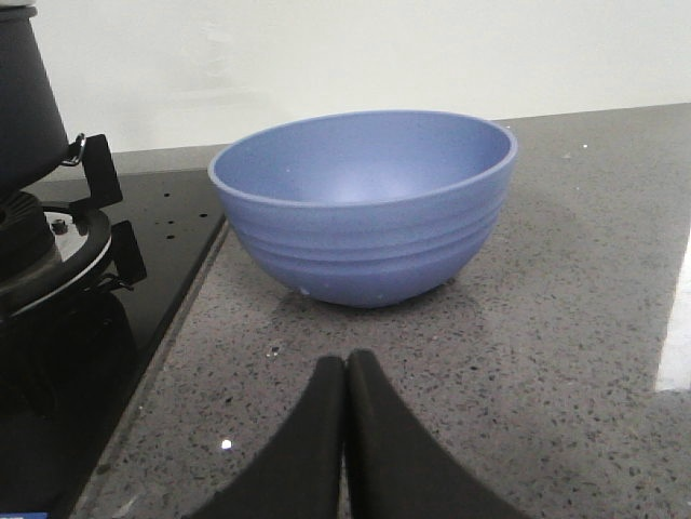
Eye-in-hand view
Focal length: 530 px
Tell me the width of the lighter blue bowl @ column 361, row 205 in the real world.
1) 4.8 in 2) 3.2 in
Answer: 1) 4.8 in
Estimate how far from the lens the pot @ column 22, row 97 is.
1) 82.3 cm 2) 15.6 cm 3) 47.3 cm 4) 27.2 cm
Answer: 4) 27.2 cm
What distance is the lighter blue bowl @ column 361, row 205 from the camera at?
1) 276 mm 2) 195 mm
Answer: 2) 195 mm
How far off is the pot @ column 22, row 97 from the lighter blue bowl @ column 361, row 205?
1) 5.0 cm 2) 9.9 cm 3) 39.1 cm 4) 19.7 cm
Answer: 4) 19.7 cm
